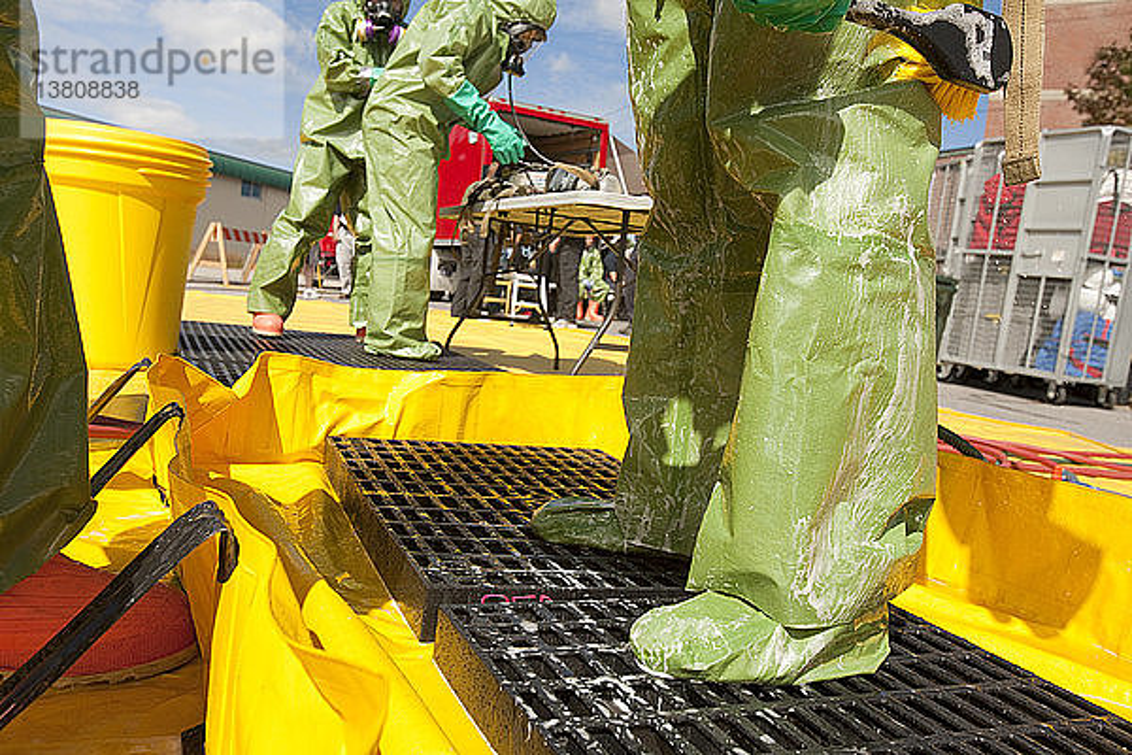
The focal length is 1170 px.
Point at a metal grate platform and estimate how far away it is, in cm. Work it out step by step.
Pixel: (482, 525)
Edges: (338, 491), (685, 570)
Span in the image = √((685 − 338)² + (570 − 491)²) = 356 px
Physical span ≈ 52.7 cm
Depth = focal length × physical span ÷ span in the image = 1170 × 52.7 ÷ 356 = 173.2 cm
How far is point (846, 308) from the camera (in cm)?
140.9
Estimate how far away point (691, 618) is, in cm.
142.6
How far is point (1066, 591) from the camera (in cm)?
173.8
